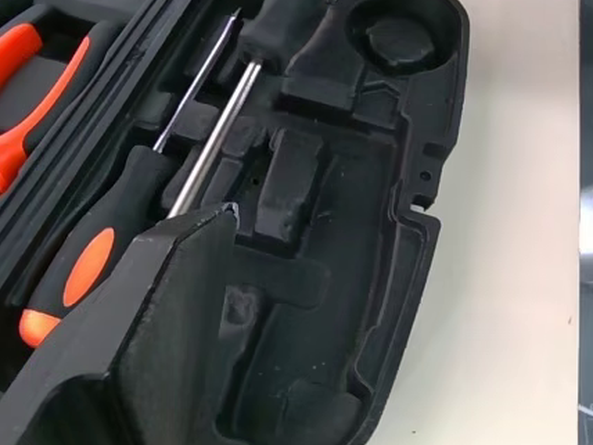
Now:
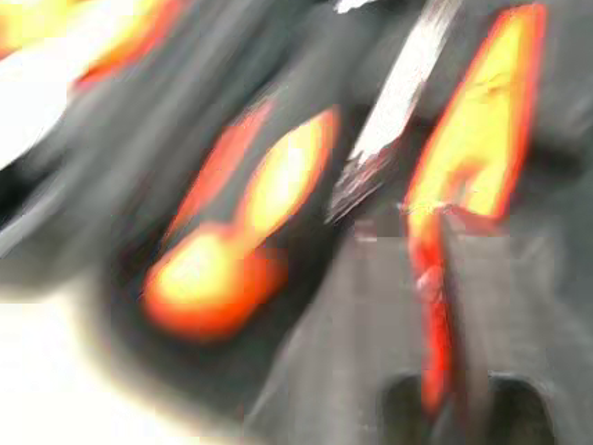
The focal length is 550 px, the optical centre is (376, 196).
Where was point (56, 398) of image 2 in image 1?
out of view
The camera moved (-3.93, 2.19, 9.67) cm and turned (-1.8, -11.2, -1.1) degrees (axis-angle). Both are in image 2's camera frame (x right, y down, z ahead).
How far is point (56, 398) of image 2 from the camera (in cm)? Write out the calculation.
In image 1: out of view, so can't triangulate
Depth by eye ≈ 11.5 cm
